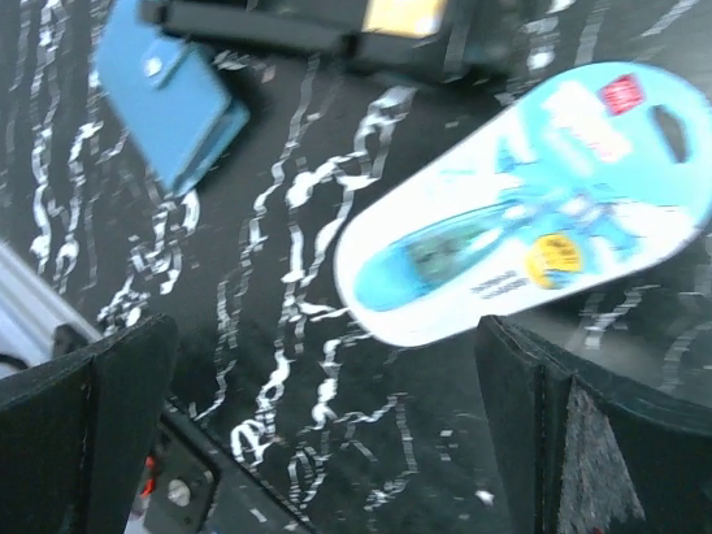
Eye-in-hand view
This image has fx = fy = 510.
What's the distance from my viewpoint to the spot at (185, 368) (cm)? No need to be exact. Around 35 centimetres.
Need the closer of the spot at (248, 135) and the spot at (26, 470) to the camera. The spot at (26, 470) is closer to the camera.
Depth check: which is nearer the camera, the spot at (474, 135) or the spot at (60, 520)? The spot at (60, 520) is closer to the camera.
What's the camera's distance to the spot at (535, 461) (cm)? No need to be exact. Estimated at 10 centimetres.
